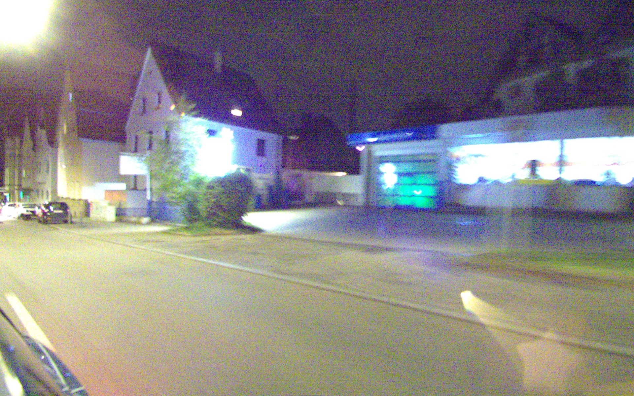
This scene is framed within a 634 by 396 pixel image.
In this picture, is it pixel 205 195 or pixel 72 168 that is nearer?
pixel 205 195

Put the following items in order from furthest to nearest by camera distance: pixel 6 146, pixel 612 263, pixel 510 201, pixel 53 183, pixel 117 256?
pixel 6 146 → pixel 53 183 → pixel 510 201 → pixel 117 256 → pixel 612 263

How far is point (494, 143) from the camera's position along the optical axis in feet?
52.5

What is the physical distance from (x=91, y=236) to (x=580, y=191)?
68.7 feet

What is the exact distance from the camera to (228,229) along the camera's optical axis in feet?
45.3

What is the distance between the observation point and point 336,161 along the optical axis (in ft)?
155

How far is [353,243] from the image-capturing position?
34.1 ft

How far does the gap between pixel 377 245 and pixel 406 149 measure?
10705mm

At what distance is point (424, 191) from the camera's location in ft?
61.0

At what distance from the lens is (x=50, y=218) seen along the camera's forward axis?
22482mm

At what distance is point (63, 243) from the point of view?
12.3m

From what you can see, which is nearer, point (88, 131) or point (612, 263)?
point (612, 263)

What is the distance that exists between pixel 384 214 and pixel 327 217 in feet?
9.63

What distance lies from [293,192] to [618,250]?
16.3 meters

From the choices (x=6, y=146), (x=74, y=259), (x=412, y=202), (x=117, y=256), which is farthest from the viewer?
(x=6, y=146)

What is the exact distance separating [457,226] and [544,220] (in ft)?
12.0

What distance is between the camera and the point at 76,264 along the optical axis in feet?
25.7

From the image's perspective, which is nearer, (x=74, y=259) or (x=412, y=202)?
(x=74, y=259)

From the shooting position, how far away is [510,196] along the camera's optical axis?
1555 centimetres

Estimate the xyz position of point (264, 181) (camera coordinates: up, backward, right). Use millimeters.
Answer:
(894, -19468, -2841)

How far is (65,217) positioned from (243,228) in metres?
17.1

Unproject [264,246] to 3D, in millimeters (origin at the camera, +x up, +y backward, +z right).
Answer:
(-1474, -10090, -1460)

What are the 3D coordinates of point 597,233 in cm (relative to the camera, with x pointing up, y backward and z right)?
(-104, -961, 832)
